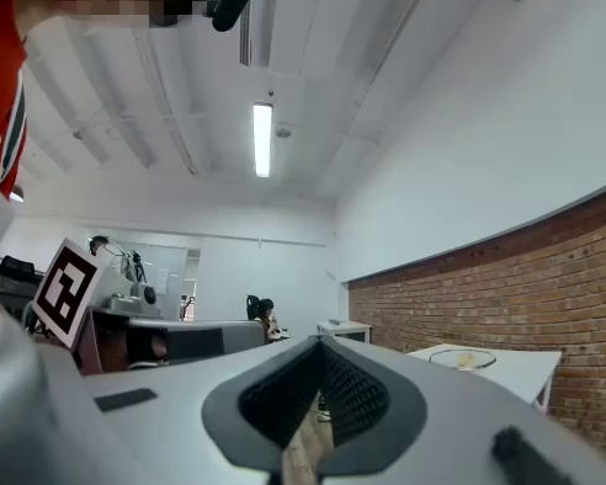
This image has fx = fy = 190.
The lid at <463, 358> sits 68.9cm from the camera.
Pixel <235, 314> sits 293.0cm from the camera.
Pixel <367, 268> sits 234.8cm from the camera.
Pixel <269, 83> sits 191.3cm from the camera.
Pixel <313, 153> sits 283.3cm from the camera.
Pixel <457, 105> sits 100.0cm from the camera.
